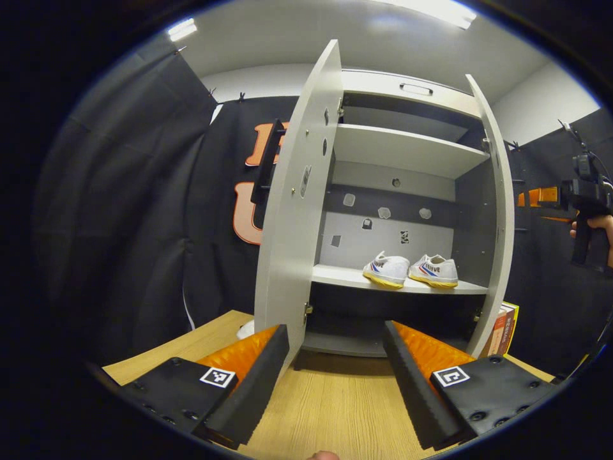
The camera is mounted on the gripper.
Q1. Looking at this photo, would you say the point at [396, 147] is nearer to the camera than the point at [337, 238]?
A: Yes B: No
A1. A

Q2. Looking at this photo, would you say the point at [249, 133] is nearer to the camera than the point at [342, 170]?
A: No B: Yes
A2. A

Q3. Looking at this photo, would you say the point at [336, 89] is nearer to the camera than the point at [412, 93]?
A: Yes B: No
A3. A

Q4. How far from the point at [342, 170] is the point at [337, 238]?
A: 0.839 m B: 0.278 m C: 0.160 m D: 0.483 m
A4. B

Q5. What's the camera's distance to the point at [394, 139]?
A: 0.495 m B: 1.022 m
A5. A

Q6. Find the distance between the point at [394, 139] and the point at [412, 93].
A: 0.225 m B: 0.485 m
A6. A

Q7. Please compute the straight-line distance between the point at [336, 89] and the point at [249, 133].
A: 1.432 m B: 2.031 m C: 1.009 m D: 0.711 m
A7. D

